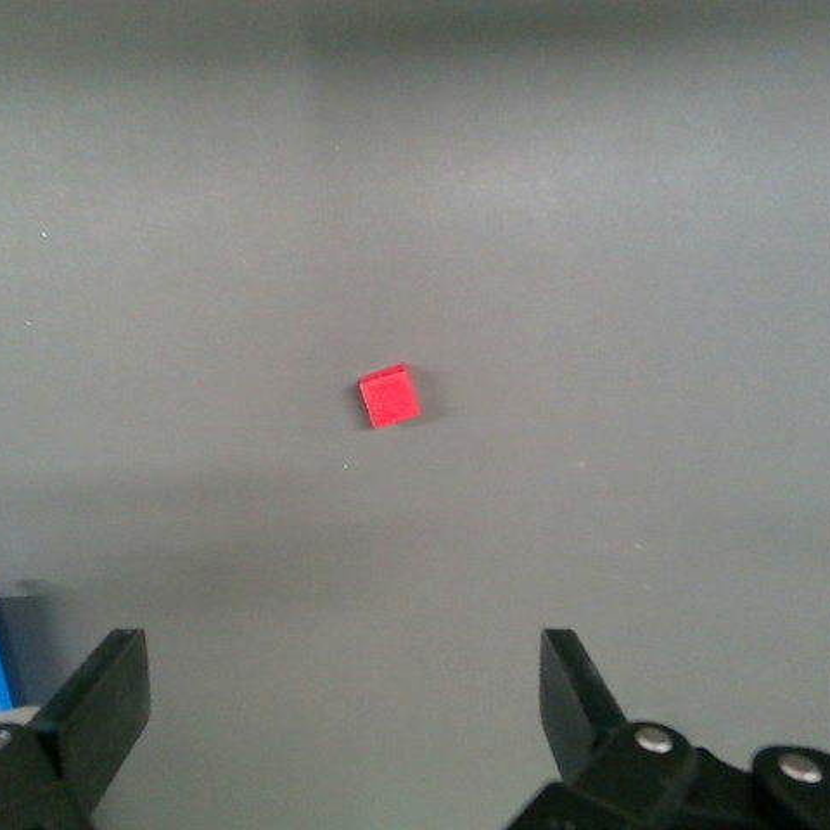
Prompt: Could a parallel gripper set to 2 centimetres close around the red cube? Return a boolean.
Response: false

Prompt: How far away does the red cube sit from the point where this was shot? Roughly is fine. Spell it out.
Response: fifty-one centimetres

